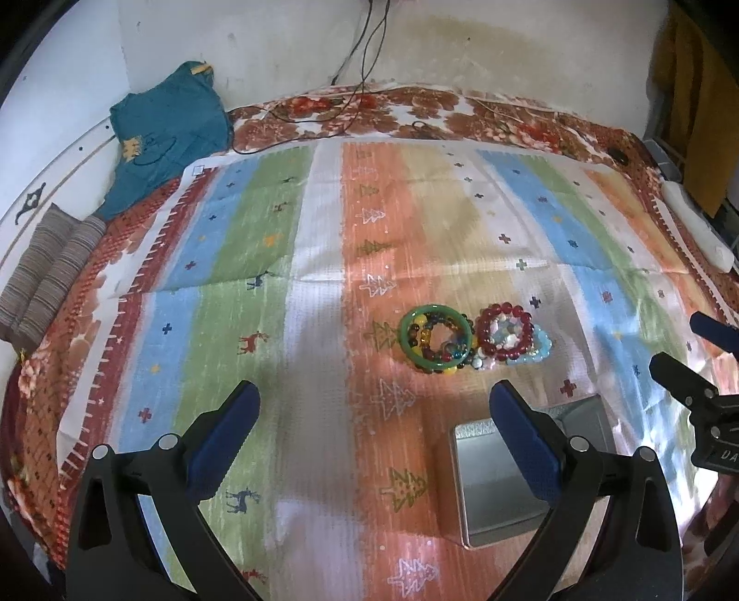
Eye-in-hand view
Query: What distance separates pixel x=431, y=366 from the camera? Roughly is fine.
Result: about 27 centimetres
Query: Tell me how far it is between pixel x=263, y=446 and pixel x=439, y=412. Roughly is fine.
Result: about 16 centimetres
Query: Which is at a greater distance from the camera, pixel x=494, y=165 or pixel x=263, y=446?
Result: pixel x=494, y=165
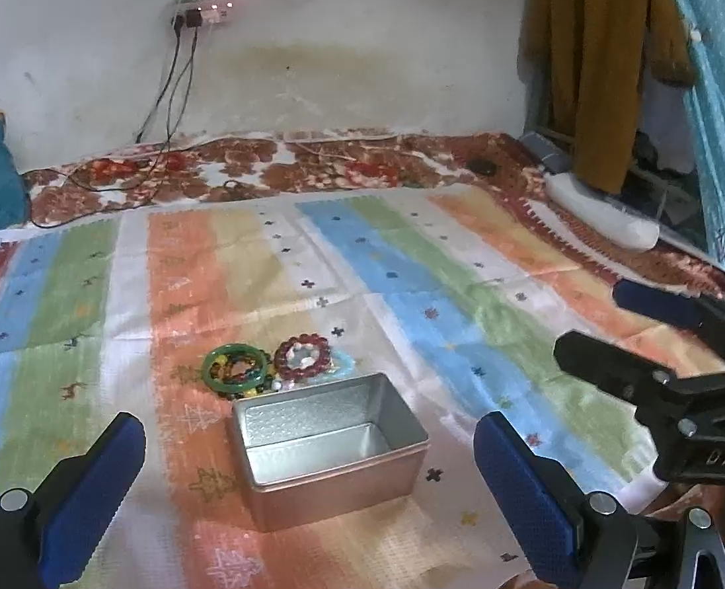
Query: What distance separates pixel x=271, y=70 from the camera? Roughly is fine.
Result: about 101 centimetres
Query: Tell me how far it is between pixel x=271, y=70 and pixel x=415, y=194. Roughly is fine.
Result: about 54 centimetres
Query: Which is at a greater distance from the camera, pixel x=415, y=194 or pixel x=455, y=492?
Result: pixel x=415, y=194
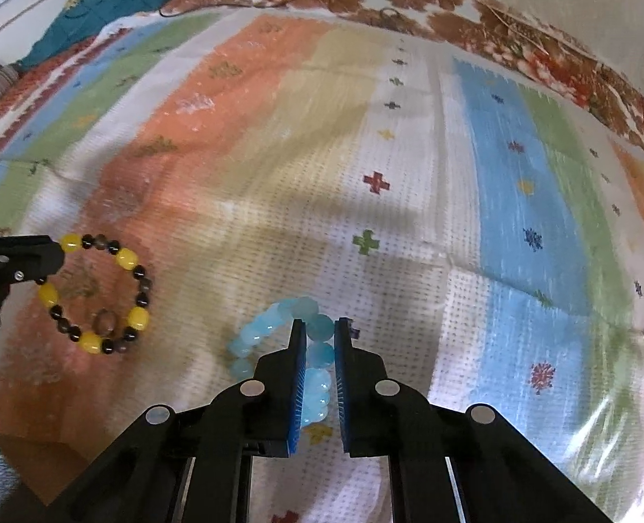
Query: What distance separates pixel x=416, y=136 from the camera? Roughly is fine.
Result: about 25 centimetres
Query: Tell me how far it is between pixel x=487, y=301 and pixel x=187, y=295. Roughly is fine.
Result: about 19 centimetres
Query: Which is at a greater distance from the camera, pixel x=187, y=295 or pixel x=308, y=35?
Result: pixel x=308, y=35
